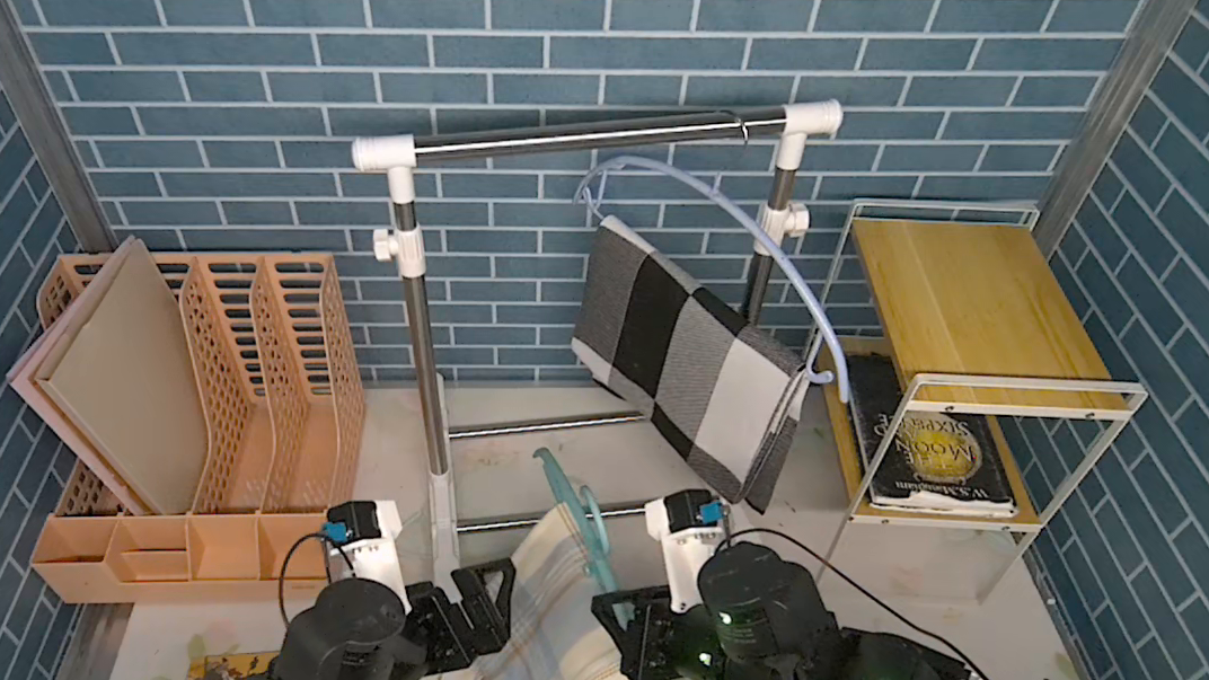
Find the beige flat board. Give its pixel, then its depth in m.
(128, 394), 1.005 m
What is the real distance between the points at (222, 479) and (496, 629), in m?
0.606
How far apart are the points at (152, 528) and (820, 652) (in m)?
0.773
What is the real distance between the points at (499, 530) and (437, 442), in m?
0.137
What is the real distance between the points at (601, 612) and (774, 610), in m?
0.215
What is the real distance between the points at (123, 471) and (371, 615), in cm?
54.3
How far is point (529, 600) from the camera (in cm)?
87.9
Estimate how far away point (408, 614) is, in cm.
62.2
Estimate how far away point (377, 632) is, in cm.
50.9
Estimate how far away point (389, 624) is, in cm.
51.7
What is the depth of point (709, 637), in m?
0.600
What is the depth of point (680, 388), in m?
0.953
